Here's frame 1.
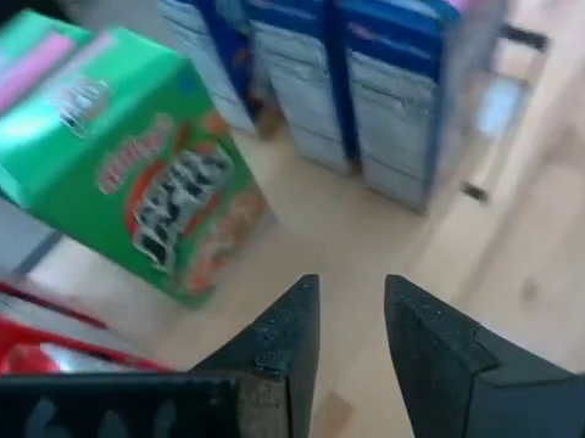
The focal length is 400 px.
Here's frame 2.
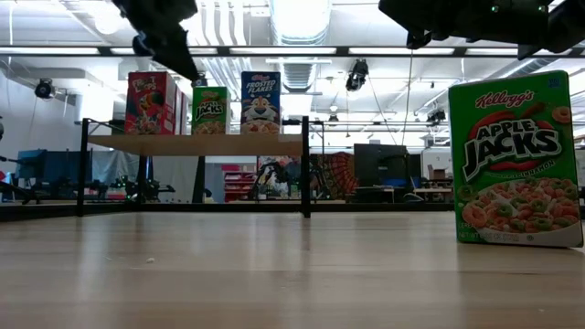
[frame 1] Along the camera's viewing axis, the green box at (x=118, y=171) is 0.14 metres out.
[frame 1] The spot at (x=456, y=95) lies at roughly 0.16 metres from the camera.
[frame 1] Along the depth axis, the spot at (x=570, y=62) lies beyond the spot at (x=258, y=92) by 0.18 metres.
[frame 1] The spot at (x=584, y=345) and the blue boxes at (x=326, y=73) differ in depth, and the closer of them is the blue boxes at (x=326, y=73).
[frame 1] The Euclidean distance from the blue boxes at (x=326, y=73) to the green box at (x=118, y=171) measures 0.09 metres.
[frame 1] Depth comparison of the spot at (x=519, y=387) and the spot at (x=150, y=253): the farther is the spot at (x=150, y=253).
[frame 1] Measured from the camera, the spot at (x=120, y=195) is 0.15 metres away.
